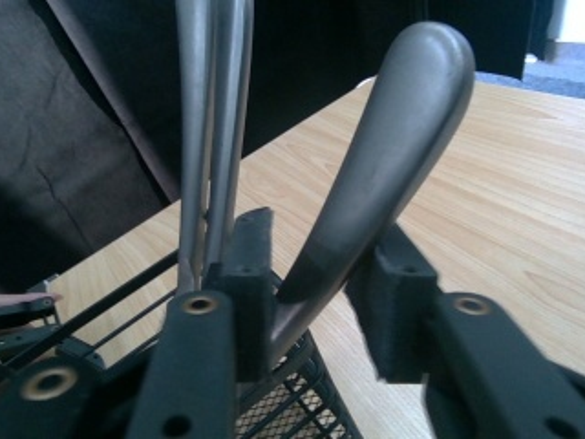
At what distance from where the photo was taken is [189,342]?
6.1 cm

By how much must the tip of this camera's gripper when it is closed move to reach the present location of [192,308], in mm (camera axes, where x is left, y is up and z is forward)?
(22, -9, -43)

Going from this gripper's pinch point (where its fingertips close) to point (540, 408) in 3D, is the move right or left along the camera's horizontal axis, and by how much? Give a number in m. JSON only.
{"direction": "right", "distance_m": 0.026}

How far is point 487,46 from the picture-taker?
1262mm

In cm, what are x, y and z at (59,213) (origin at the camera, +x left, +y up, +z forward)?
(65.2, 1.8, 108.2)

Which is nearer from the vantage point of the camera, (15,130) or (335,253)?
(335,253)

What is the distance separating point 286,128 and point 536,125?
3.523 ft

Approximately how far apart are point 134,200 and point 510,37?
123.4 centimetres

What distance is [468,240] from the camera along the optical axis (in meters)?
0.298

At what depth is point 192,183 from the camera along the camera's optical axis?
0.150 m

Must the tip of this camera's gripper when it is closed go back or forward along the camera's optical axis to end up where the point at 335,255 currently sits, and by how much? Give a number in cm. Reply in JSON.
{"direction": "back", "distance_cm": 3.0}

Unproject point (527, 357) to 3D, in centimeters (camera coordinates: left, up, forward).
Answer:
(-3.4, -2.0, 5.9)

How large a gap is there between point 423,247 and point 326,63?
1.193m

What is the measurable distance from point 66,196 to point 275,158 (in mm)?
861

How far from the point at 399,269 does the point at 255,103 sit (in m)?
1.266

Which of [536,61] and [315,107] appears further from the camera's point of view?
[536,61]

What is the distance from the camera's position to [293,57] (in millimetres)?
1274

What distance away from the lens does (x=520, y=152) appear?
353 mm

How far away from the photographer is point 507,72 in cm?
127.1

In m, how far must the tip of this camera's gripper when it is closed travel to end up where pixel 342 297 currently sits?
0.189

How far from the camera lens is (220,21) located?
0.102 meters

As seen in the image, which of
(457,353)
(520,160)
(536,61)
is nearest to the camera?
(457,353)

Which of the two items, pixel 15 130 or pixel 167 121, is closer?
pixel 15 130

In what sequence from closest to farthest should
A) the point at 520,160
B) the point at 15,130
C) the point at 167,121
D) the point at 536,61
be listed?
the point at 520,160, the point at 15,130, the point at 167,121, the point at 536,61

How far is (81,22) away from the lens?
0.938 m

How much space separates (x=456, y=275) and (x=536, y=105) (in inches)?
9.12

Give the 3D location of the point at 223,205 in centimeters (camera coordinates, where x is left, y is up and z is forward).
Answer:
(2.0, 0.4, 11.5)
